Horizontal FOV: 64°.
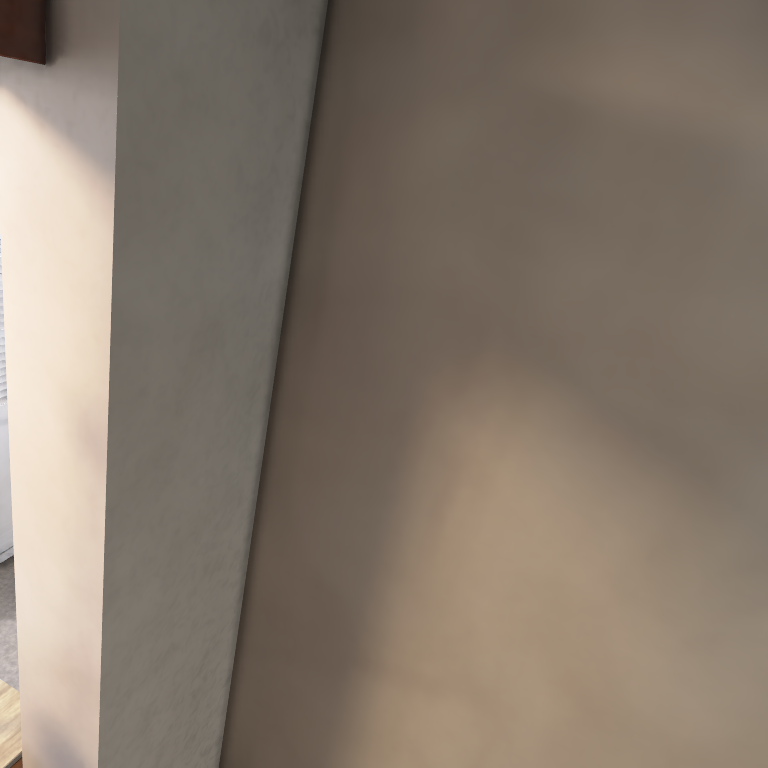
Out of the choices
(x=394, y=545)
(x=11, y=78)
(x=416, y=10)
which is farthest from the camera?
(x=394, y=545)

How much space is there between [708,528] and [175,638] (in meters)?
1.13

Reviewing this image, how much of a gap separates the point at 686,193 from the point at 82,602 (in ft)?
4.08

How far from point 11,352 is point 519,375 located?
876 mm

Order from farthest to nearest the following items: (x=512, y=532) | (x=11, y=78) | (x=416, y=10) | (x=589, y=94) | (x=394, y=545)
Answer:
(x=394, y=545) → (x=512, y=532) → (x=416, y=10) → (x=589, y=94) → (x=11, y=78)

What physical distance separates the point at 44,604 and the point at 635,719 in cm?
120.3

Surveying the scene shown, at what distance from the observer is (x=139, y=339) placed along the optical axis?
0.94 metres

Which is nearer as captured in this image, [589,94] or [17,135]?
[17,135]

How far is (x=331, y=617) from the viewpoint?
4.998ft

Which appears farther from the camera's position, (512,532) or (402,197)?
(512,532)

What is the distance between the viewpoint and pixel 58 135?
817 mm

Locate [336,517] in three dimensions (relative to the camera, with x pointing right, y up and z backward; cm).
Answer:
(-11.1, -31.3, -142.7)

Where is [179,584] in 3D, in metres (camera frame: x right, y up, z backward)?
(-0.437, -0.428, -1.301)

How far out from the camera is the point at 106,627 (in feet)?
3.65

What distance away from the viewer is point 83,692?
3.886ft

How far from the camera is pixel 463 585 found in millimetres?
1340

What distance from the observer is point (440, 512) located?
1.31 meters

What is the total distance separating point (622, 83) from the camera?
3.133 ft

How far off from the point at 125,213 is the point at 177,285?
16.6cm

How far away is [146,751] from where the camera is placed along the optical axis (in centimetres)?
141.5

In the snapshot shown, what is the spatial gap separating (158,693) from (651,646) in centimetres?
106.8

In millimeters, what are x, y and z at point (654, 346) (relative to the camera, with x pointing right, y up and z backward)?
(464, 64, -1045)

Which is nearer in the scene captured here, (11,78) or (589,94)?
(11,78)
